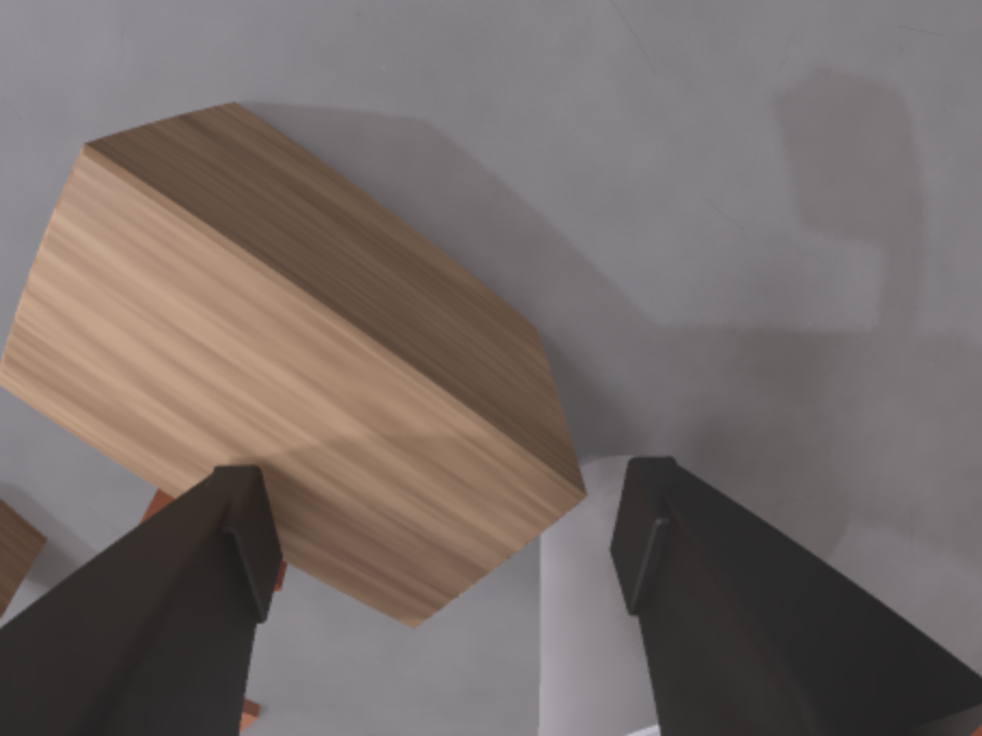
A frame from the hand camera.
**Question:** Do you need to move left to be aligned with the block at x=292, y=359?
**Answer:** Yes

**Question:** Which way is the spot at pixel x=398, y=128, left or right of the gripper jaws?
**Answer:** left

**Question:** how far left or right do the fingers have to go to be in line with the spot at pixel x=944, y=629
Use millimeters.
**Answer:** Probably 288 mm to the right.

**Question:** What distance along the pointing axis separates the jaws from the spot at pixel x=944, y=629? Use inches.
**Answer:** I'd say 2.8 in.

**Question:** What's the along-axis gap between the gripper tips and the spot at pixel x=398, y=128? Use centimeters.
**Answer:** 7.0 cm from the fingertips.

